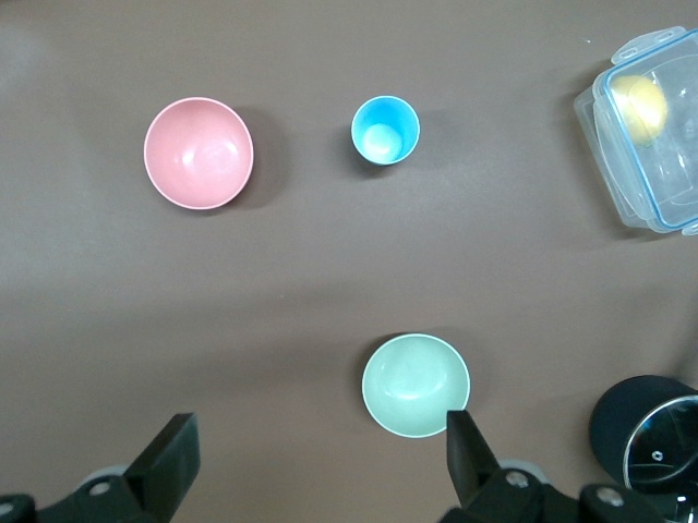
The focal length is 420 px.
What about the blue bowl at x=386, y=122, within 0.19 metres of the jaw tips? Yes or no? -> No
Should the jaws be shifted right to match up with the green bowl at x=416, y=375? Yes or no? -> Yes
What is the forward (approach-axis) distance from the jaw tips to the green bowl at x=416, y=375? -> About 398 millimetres
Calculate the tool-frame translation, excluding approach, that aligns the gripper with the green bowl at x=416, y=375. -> 102 millimetres right / 141 millimetres down
